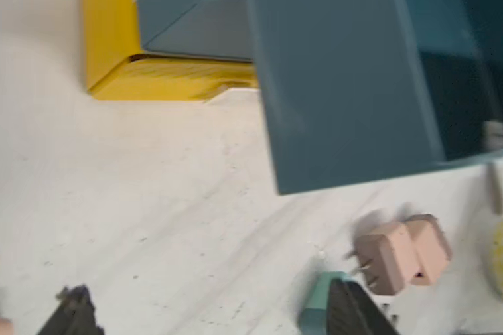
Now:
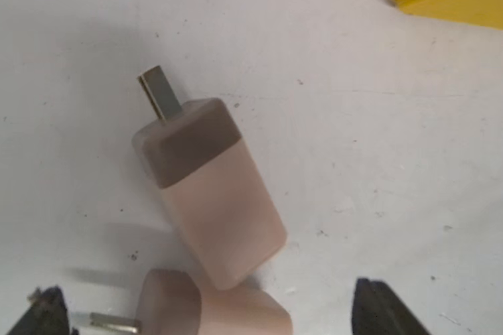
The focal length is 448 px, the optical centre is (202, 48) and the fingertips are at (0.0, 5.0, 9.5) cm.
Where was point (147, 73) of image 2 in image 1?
out of view
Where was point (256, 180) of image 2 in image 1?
out of view
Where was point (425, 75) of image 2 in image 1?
[119, 138]
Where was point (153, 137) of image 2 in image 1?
out of view
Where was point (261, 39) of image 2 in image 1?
out of view
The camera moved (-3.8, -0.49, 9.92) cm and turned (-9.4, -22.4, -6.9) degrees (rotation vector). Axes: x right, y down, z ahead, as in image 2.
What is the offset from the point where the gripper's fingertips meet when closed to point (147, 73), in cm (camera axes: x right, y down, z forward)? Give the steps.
Same point in image 1: out of view, so can't triangulate
Depth by eye ≈ 15.8 cm
Right of the camera = (x − centre x) × depth / focal length = (147 − 202) × 15.8 / 448 = -1.9 cm
Down from the camera = (y − centre y) × depth / focal length = (73 − 48) × 15.8 / 448 = 0.9 cm
From the fingertips = (right, down, depth) − fingertips = (-1.9, 0.9, 15.8) − (0.0, 5.0, 9.5) = (-1.9, -4.1, 6.3) cm
Is that point where the fingertips would close? no
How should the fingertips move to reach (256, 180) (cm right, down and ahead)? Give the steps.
Same point in image 1: out of view, so can't triangulate
Depth by eye ≈ 14.1 cm
Right of the camera ≈ 1.7 cm
Down from the camera ≈ 3.9 cm
From the fingertips = (right, down, depth) − fingertips = (1.7, 3.9, 14.1) − (0.0, 5.0, 9.5) = (1.7, -1.1, 4.6) cm
Is that point where the fingertips would close? no
